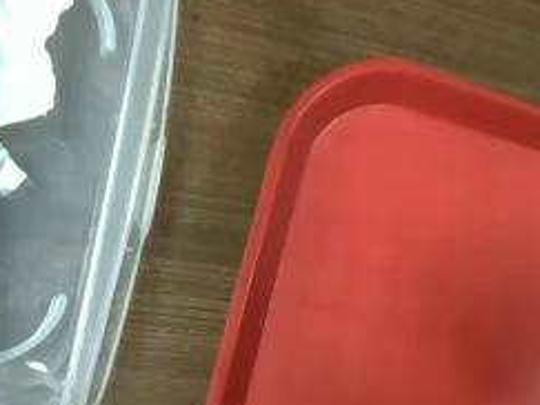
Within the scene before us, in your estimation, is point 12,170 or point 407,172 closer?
point 12,170

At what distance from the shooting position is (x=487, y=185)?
0.975 feet

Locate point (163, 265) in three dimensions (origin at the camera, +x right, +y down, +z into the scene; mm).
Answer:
(-39, 24, 282)

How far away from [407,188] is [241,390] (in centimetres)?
10.4

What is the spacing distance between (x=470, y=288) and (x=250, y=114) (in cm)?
11.3

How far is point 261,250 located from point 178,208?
37 mm

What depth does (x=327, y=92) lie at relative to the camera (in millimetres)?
281

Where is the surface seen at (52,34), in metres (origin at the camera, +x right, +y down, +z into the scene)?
(-0.076, -0.059, 0.285)

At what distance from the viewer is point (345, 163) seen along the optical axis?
0.291 metres

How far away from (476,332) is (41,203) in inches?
6.86

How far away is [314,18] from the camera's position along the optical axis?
0.303m

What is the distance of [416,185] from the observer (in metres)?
0.294

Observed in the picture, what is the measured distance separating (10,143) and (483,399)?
0.205 meters

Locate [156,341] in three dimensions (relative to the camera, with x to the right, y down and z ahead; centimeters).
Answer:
(-4.1, 5.2, 27.8)

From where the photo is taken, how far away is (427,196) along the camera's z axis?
29.4 centimetres

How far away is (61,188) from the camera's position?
27.9cm

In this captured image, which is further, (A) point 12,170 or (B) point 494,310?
(B) point 494,310

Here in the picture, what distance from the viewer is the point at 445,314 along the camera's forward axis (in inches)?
11.35

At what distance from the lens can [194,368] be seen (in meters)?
0.278

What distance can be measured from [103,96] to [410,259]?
131 mm

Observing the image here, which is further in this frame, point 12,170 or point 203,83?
point 203,83
